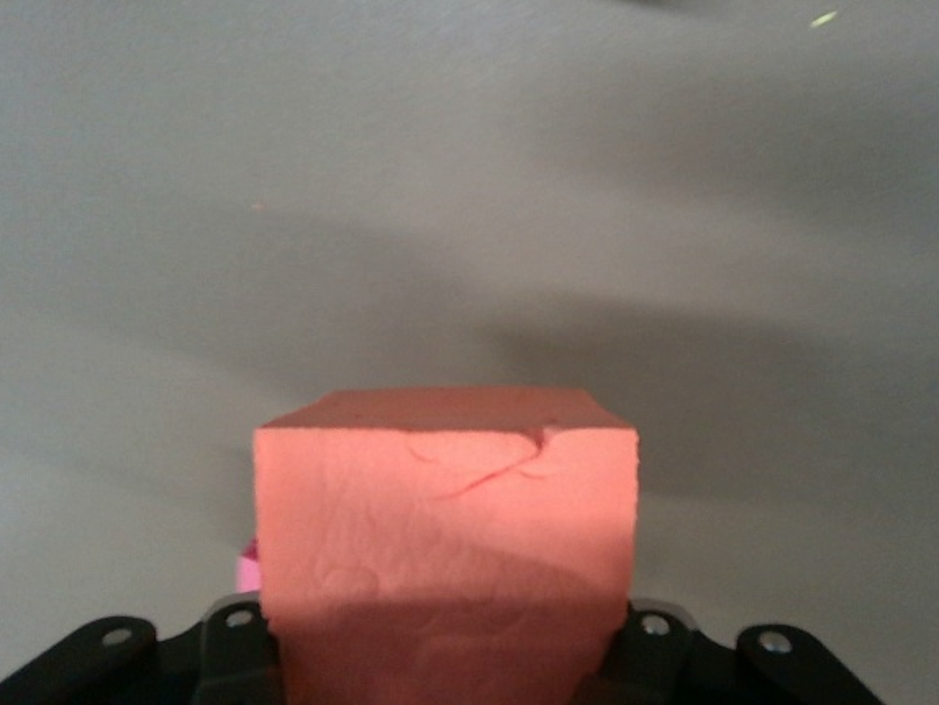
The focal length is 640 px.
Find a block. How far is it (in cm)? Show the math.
Position in the image: (446, 528)
Endpoints: (263, 558), (631, 558)
Apparent size = 631 - 263 = 368 px
True size ≈ 6.4 cm
Distance from the camera = focal length * true size / apparent size = 640 * 6.4 / 368 = 11.1 cm
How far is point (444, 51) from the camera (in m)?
0.189
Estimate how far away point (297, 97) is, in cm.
20.5
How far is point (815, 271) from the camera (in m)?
0.193
